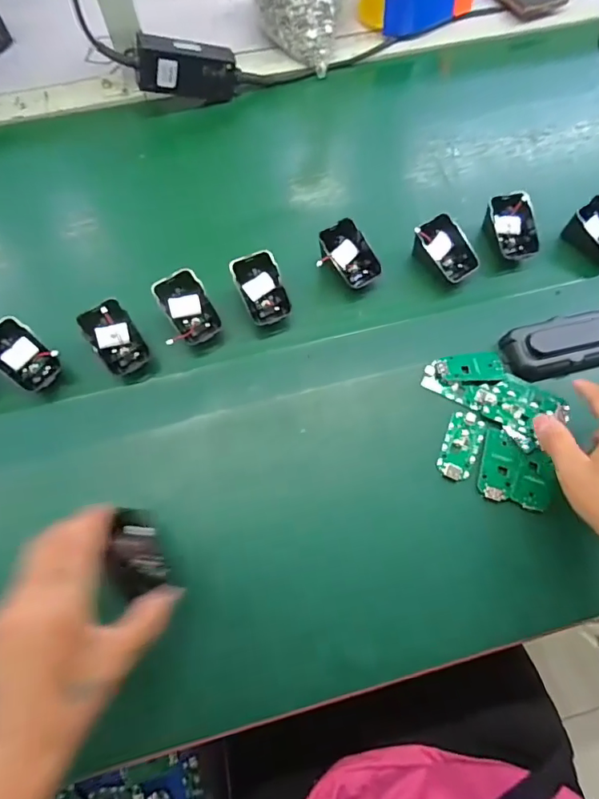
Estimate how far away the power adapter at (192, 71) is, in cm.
57.0
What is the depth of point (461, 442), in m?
0.42
